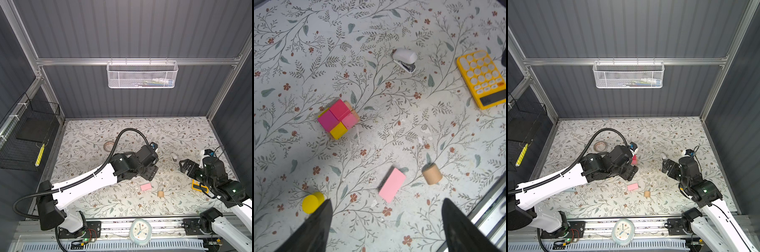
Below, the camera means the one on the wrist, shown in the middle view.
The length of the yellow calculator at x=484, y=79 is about 13.8 cm.
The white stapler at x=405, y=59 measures 5.8 cm across.
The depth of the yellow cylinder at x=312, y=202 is 26.3 cm.
